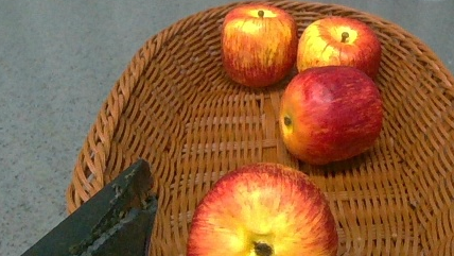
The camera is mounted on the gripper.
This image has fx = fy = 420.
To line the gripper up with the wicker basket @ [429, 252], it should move 0.07 meters right and 0.13 meters down.
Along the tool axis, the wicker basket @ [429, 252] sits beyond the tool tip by 0.08 meters.
